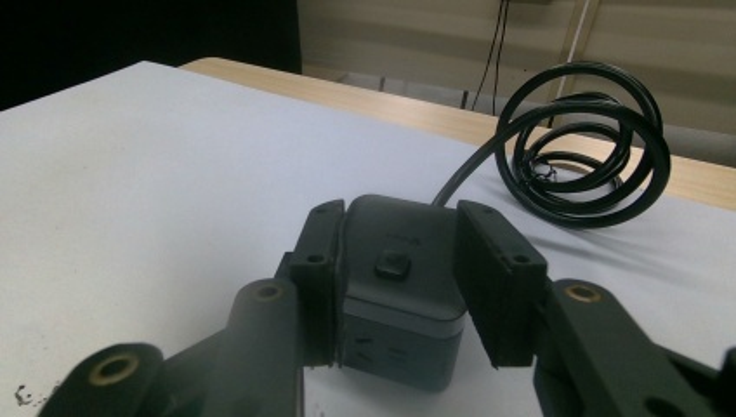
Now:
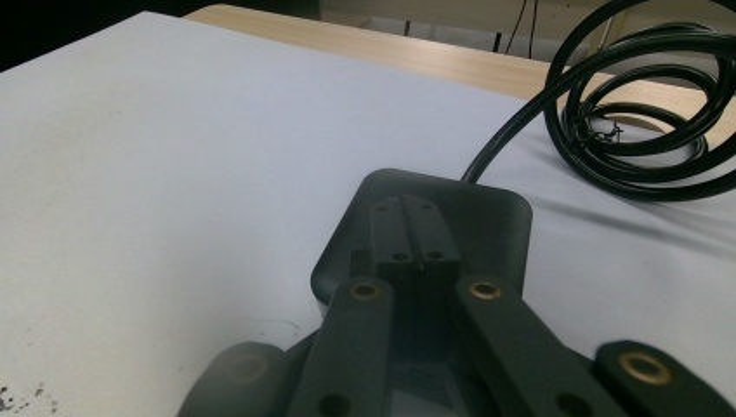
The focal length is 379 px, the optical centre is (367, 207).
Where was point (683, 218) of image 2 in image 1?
[606, 242]
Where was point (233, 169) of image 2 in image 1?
[231, 199]
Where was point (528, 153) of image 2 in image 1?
[485, 191]
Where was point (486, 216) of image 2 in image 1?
[447, 228]
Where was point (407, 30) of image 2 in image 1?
[381, 86]
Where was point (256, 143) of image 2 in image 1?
[251, 178]
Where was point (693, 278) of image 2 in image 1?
[612, 287]
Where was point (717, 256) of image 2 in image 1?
[630, 270]
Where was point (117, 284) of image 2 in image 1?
[126, 296]
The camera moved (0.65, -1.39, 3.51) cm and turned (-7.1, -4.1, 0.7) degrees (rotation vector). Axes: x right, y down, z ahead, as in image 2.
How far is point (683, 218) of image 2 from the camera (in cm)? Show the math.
Match in image 1: (606, 242)
Lens distortion: small
Without the rotation = (606, 242) rotated by (7.1, 4.1, -0.7) degrees = (645, 192)
Shift in x = 645 - 683 = -38 px
Pixels from centre = 645 - 367 = 278 px
Depth = (focal length * move right - pixels from centre * move ahead) / shift = (379 * 0.65 - 278 * 3.51) / (-38) = (246.35 - 975.78) / (-38) = -729.43 / (-38) = 19.2 cm
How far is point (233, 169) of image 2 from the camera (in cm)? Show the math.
Match in image 1: (231, 199)
Lens distortion: small
Without the rotation = (231, 199) rotated by (7.1, 4.1, -0.7) degrees = (259, 154)
Shift in x = 259 - 233 = 26 px
Pixels from centre = 259 - 367 = -108 px
Depth = (focal length * move right - pixels from centre * move ahead) / shift = (379 * 0.65 - (-108) * 3.51) / 26 = (246.35 - (-379.08)) / 26 = 625.43 / 26 = 24.1 cm
